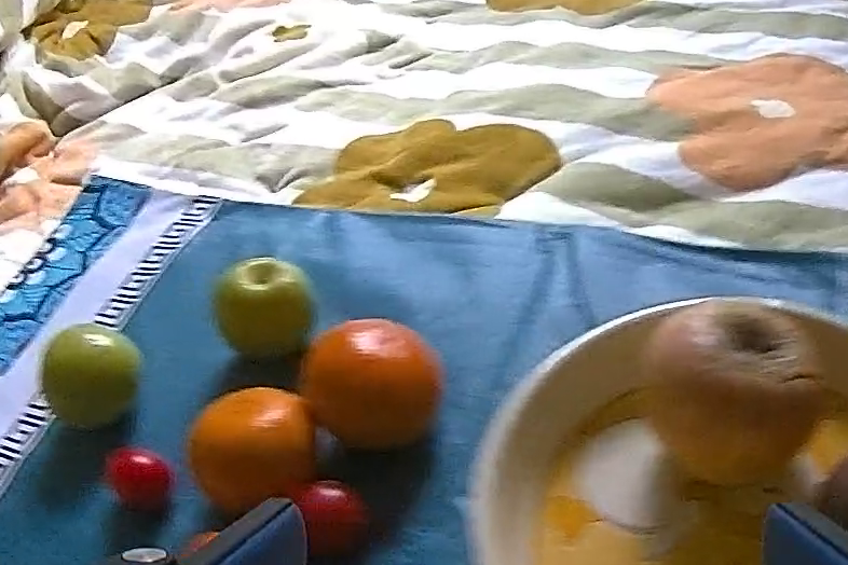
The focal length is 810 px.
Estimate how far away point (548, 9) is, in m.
1.100
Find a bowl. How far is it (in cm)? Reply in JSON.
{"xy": [586, 374], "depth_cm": 34.1}
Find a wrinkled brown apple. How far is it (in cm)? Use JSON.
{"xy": [730, 370], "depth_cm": 27.8}
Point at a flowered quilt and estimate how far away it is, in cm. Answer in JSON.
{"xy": [761, 97], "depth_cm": 87.0}
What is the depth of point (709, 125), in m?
0.845
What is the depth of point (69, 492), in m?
0.348
